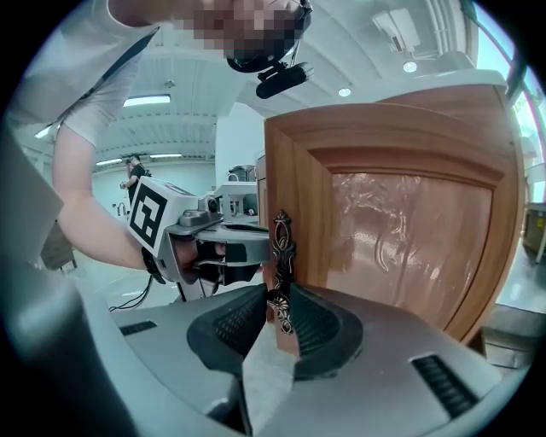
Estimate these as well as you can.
Distance of the point at (238, 146) from the lens? Write numbers in words.
Answer:
Eleven feet
Where along the depth axis is the point at (217, 158), counting from the camera? Write numbers in words.
Answer:
Nine feet
how far behind the point at (220, 135), depth-wise, is the point at (178, 181)? Write numbers in words.
Answer:
Seven feet
Depth of the point at (241, 192) from the viewer? Write numbers in words.
Answer:
Four feet
Camera distance of the point at (217, 155)? Write numbers in words.
Answer:
Nine feet
So how far is the point at (241, 192) from the point at (217, 158)? Write numbers in words.
Answer:
Seven feet
Estimate the real-world distance between the point at (238, 146) and the point at (190, 127). Write numbers in words.
Answer:
Six feet
distance from camera to the point at (190, 127)? Write numbers in words.
Answer:
Ten feet
